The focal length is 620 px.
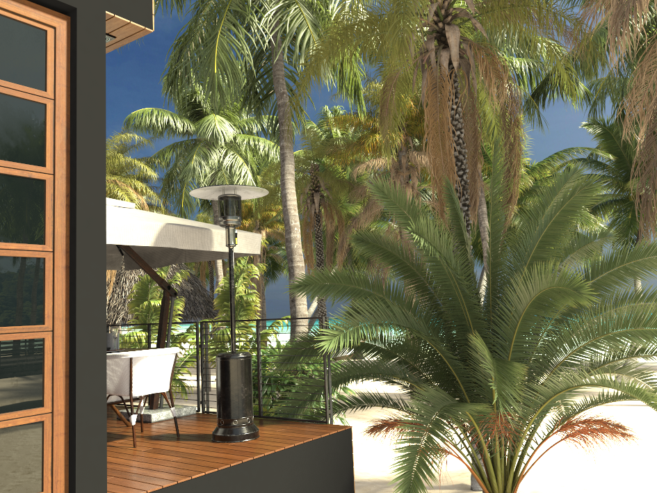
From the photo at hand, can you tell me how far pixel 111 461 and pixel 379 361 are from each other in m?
3.16

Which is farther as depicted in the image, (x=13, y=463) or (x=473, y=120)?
(x=473, y=120)

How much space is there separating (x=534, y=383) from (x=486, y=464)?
48.9 inches

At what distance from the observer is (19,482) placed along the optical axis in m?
3.30

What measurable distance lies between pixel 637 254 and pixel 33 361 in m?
5.88

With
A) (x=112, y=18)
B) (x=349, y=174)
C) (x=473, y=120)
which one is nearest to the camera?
(x=112, y=18)

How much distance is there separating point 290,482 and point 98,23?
3.59 meters

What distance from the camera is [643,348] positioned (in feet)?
22.4

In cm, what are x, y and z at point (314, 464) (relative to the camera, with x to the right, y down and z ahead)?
(-11, 180, 513)

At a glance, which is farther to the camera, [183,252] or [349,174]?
[349,174]

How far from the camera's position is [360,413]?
18.4 m

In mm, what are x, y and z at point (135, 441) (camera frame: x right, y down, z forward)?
(-1587, 1609, 5122)

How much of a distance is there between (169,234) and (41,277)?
2.04 meters

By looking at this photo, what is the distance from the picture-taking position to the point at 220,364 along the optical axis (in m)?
5.25

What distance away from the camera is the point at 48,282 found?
3.51 meters

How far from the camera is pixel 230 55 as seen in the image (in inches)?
527

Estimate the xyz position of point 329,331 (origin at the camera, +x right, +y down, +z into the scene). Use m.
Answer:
(0.01, 0.80, 5.79)

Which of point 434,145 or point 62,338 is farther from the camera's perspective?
point 434,145

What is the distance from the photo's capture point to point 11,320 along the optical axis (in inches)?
132

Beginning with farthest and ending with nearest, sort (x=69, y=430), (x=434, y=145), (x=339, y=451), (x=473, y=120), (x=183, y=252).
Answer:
(x=473, y=120) > (x=434, y=145) > (x=183, y=252) > (x=339, y=451) > (x=69, y=430)

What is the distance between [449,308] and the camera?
7221 mm

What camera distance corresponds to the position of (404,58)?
7.94 m

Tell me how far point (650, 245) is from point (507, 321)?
1754 mm
